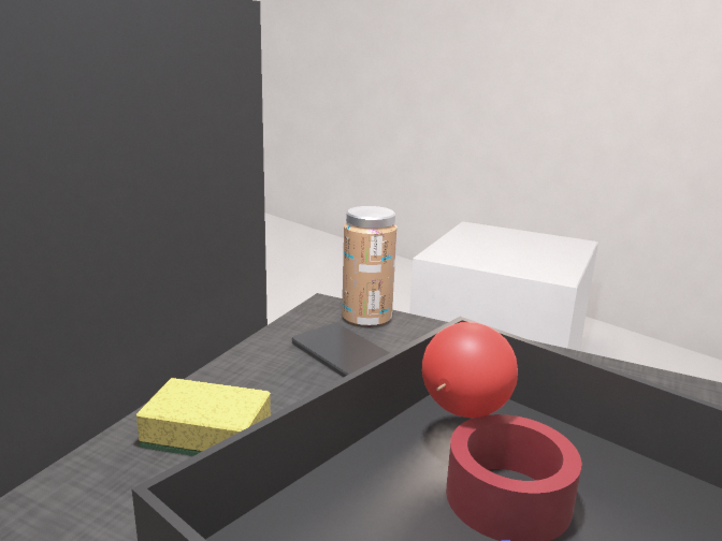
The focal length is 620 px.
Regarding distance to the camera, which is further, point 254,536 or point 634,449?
point 634,449

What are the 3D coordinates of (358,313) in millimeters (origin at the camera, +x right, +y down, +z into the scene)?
(-4, 58, 826)

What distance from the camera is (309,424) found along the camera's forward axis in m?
0.53

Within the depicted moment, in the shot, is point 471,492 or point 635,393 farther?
point 635,393

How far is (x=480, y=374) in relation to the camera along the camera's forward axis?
515mm

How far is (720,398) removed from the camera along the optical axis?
692 mm

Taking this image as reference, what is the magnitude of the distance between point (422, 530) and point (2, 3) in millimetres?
568

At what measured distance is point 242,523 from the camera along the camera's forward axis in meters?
0.48

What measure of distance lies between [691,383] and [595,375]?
0.20m

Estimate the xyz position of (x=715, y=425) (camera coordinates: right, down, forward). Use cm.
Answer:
(30.3, 13.3, 53.5)

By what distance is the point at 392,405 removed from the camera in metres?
0.62

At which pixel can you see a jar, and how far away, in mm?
(369, 265), 800 mm

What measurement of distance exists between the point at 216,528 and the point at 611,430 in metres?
0.38

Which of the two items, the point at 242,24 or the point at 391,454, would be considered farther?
the point at 242,24

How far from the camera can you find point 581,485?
540 millimetres

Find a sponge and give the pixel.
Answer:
(198, 415)

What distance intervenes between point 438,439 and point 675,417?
21.1 cm

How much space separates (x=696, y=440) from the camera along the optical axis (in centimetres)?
54.8

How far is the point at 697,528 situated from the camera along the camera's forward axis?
1.630 feet
